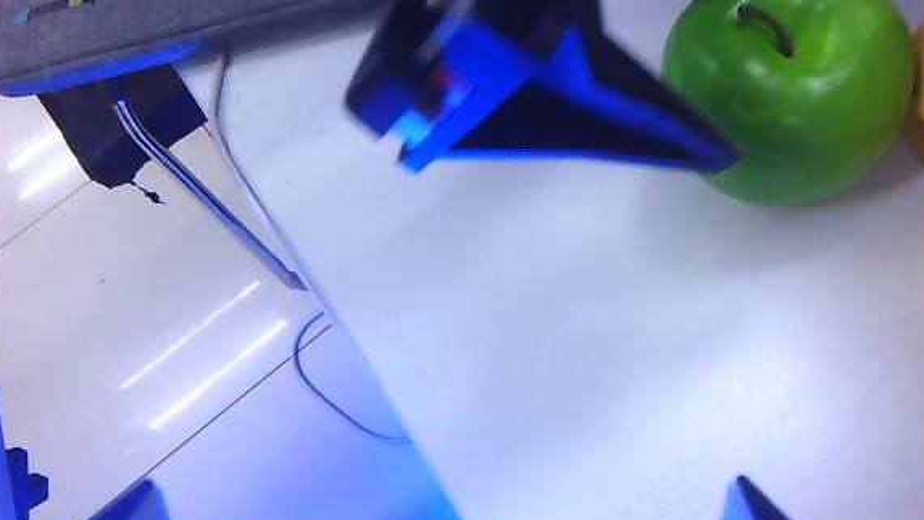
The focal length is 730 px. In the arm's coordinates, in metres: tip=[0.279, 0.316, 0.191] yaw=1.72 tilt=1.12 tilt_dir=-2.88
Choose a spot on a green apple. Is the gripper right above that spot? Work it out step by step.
Green apple: at (792, 54)
Where the gripper would land: below the image
Gap right in the image ≈ 0.074 m
Gap up in the image ≈ 0.142 m
Image right, in the arm's axes = (cos(yaw), sin(yaw)) = (cos(1.72), sin(1.72)) = (-0.149, 0.989)
Image up, in the arm's axes = (-sin(yaw), cos(yaw)) = (-0.989, -0.149)
Move = gap right × image right + gap up × image up = 0.074 × (-0.149, 0.989) + 0.142 × (-0.989, -0.149) = (-0.151, 0.052) m
Goal = tip + move = (0.279, 0.316) + (-0.151, 0.052) = (0.128, 0.368) m
Length of the move = √((-0.151)² + 0.052²) = 0.160 m
Lined up (within 0.02 m)? 0.160 ≥ 0.02, so no
